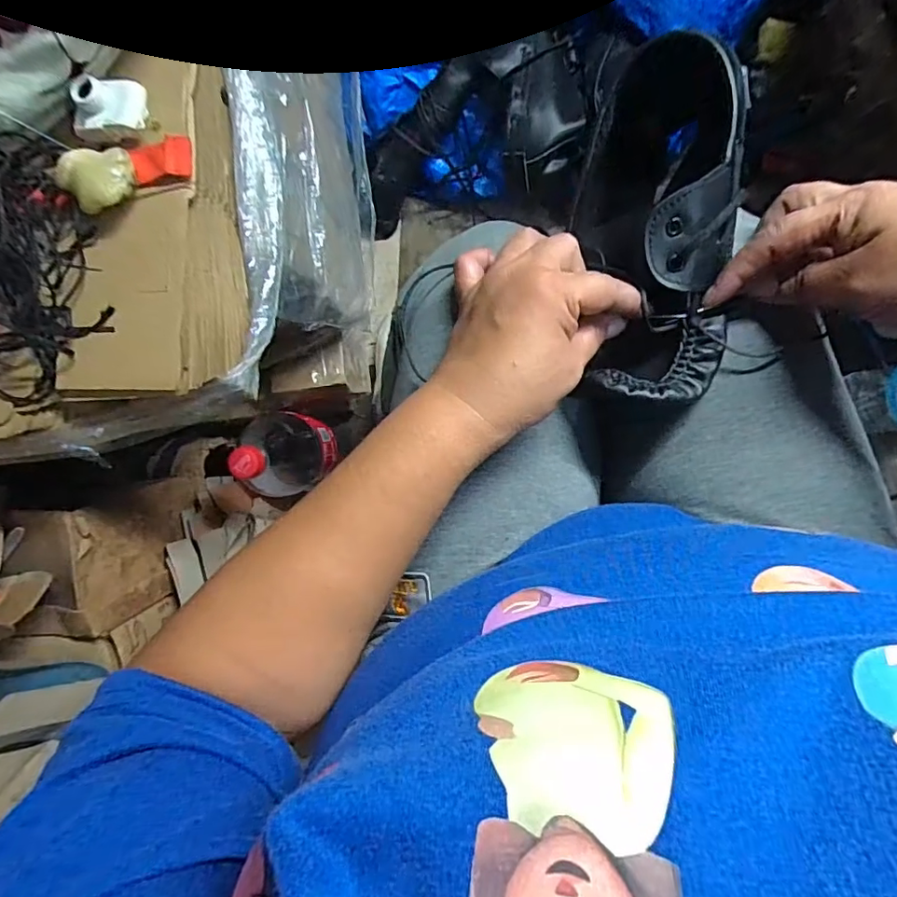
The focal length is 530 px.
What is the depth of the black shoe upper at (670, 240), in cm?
31.5
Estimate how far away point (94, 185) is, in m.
0.303
